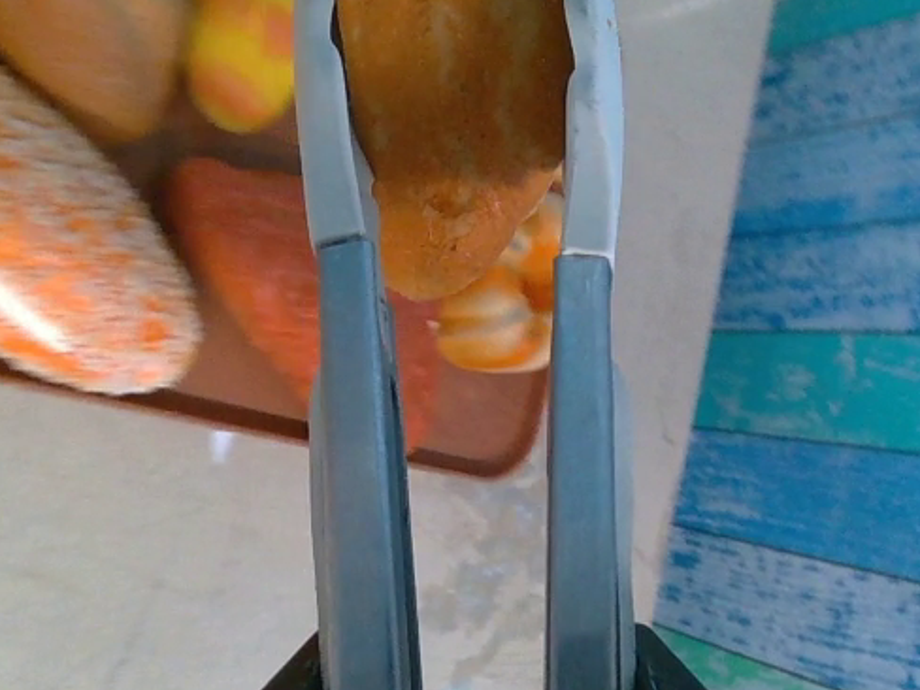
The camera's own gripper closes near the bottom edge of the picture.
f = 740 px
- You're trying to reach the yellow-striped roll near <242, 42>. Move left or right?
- Left for the yellow-striped roll near <242, 42>.
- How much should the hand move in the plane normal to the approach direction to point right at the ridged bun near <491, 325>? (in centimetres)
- To center the ridged bun near <491, 325> on the tool axis, the gripper moves 0.4 centimetres to the right and 4.5 centimetres down.
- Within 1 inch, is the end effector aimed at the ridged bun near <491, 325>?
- No
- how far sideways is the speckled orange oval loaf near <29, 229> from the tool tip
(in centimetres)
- For the speckled orange oval loaf near <29, 229>: 12.0 centimetres to the left.
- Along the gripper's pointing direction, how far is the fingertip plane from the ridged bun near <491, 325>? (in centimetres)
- 23.8 centimetres ahead.
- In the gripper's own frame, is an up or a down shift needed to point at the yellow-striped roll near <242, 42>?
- In the gripper frame, pointing straight at the yellow-striped roll near <242, 42> requires the gripper to move up.
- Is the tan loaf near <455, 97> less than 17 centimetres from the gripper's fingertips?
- Yes
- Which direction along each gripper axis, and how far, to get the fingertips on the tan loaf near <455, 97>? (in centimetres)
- The TCP reaches the tan loaf near <455, 97> after a tool-frame translation of 0.4 centimetres to the left, 6.4 centimetres up and 4.5 centimetres forward.
